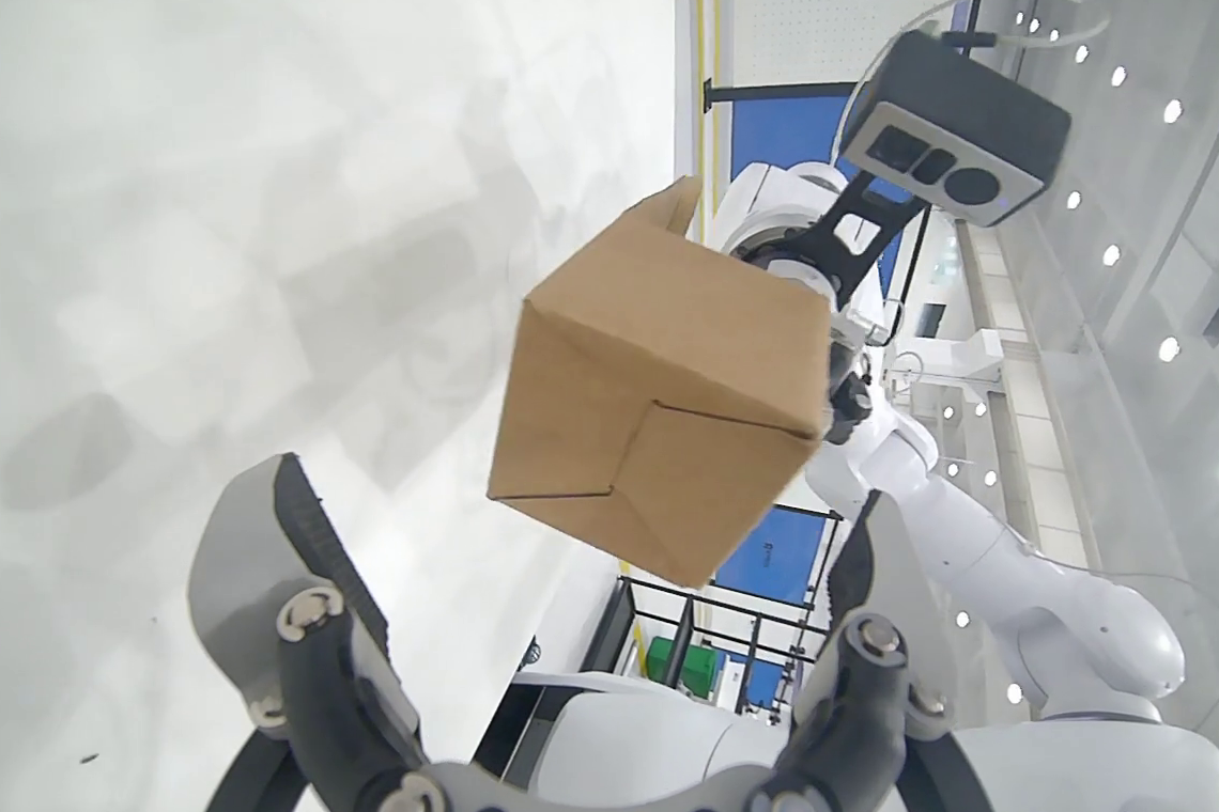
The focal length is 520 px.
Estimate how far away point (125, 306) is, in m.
0.13
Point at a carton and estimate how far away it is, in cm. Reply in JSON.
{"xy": [656, 405], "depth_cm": 13.6}
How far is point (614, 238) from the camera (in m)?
0.16
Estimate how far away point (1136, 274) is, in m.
3.87
